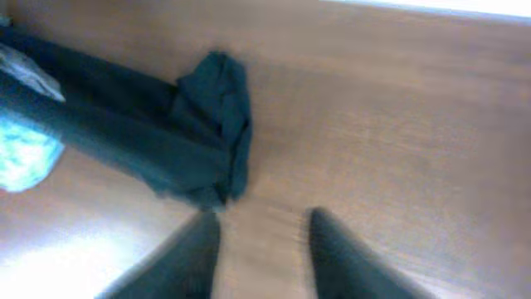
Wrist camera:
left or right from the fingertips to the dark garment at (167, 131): Left.
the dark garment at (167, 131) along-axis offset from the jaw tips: 32.3 cm.
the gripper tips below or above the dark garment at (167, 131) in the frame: Below.
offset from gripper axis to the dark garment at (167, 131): 15.3 cm to the left; 8.0 cm down.
